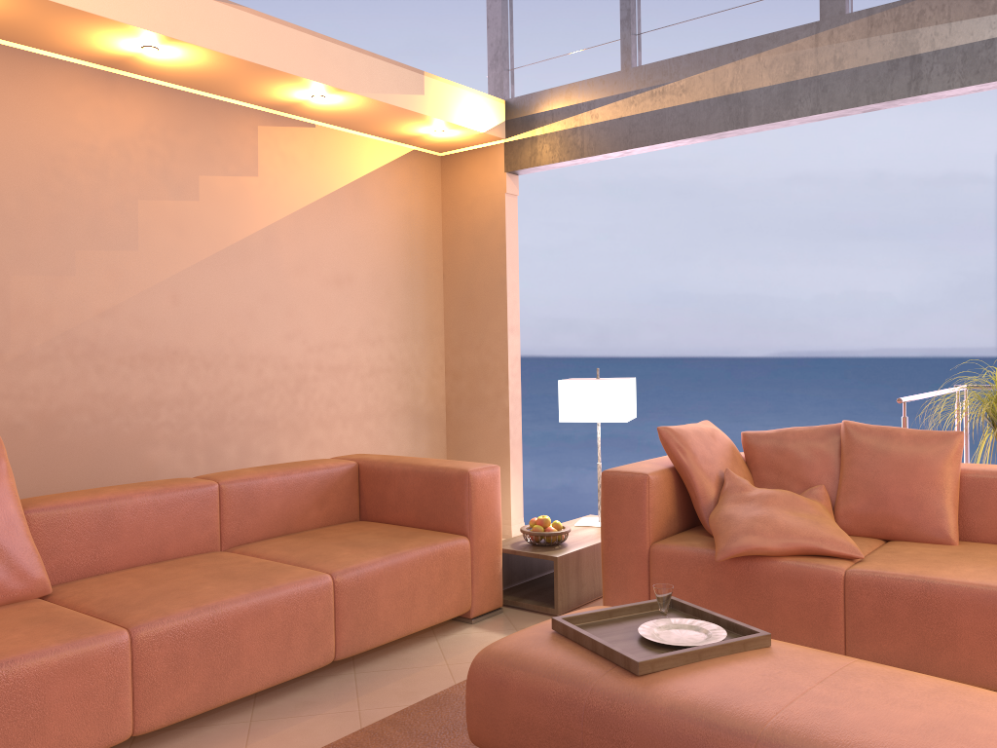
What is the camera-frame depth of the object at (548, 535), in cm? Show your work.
Edge pixels: (519, 530), (569, 532)
Real span across the view ≈ 23.2 cm
Span in pixels = √((569 - 519)² + (532 - 530)²) = 50 px
Focal length ≈ 860 px
Depth = focal length × real span / span in pixels = 860 × 23.2 / 50 = 399.0 cm
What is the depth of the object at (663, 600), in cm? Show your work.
Edge pixels: (664, 583), (664, 614)
Real span across the view ≈ 9.4 cm
Span in pixels = 614 - 583 = 31 px
Depth = focal length × real span / span in pixels = 860 × 9.4 / 31 = 260.8 cm
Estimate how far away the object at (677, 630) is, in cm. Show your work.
Edge pixels: (637, 629), (727, 634)
Real span across the view ≈ 24.7 cm
Span in pixels = √((727 - 637)² + (634 - 629)²) = 90 px
Depth = focal length × real span / span in pixels = 860 × 24.7 / 90 = 236.0 cm
